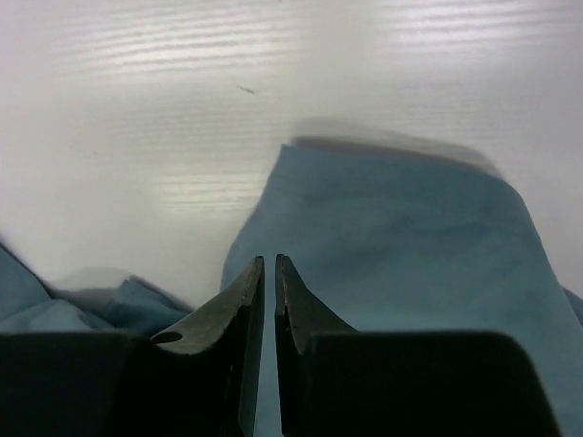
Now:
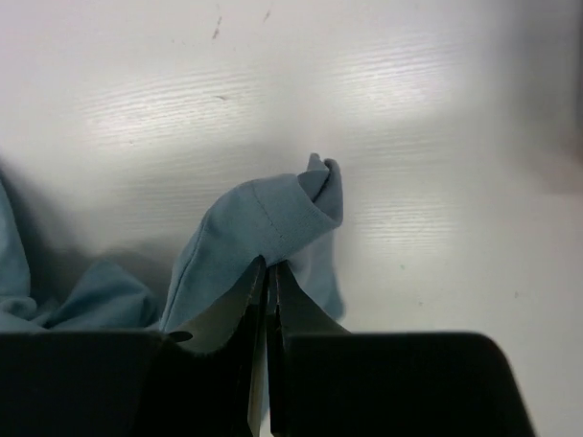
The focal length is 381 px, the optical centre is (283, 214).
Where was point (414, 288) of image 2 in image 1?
hidden
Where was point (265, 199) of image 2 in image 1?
moved
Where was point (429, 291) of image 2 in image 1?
hidden
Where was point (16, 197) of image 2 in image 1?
out of view
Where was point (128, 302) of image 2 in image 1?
hidden
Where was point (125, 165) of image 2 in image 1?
[90, 188]
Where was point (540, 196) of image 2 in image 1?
out of view
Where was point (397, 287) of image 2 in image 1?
hidden
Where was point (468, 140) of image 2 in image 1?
out of view
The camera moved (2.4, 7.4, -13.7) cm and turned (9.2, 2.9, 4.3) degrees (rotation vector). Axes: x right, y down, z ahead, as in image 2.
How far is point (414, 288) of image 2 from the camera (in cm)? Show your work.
Same point in image 1: hidden, so can't triangulate
Depth by eye ~ 36.5 cm
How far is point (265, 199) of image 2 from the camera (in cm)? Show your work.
Same point in image 1: it moved, so can't triangulate
Depth by eye ~ 14.5 cm
